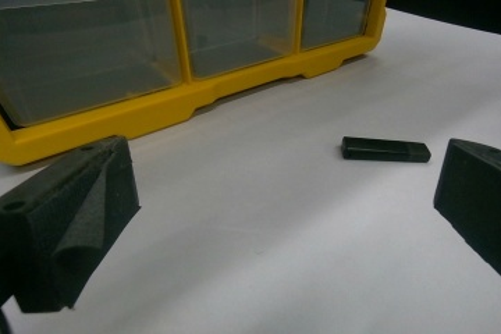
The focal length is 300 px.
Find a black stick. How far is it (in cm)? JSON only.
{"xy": [384, 148], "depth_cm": 21.7}
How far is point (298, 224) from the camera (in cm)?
17.1
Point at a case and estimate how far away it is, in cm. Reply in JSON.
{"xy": [150, 103], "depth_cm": 22.5}
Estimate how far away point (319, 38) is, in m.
0.323
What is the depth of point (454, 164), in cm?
8.3
